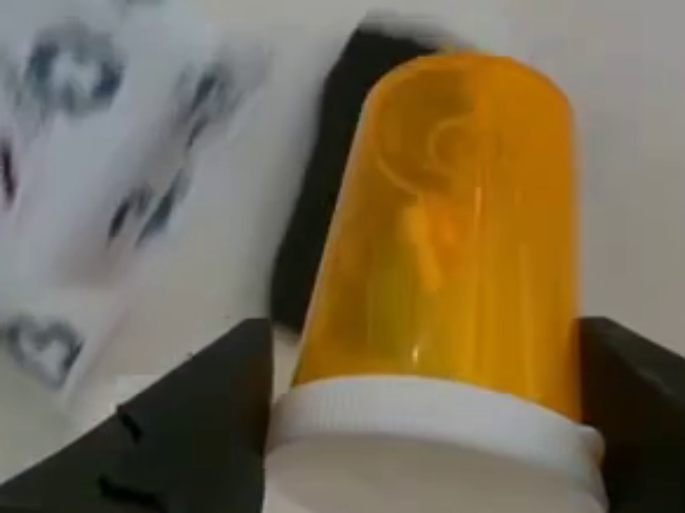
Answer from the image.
Q1. Report the depth value at point x=338, y=50. Round it.
A1. 25 cm.

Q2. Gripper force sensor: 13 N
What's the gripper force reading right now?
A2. 13 N

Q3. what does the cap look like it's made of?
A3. White plastic

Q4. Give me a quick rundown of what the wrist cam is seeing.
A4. A see-through orange pill bottle with a white cap sits between two dark gripper fingers, with the cap end nearest the camera. Behind it is a pale surface with a black object partly hidden by the bottle. On the left there's blurry white material with dark heart-like markings.

Q5. What's the camera's distance to point x=449, y=1? Round it.
A5. 26 cm.

Q6. Tell me the distance between the camera and the orange bottle at x=442, y=244. Round it.
A6. 9 cm.

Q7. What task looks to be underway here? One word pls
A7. Grasping

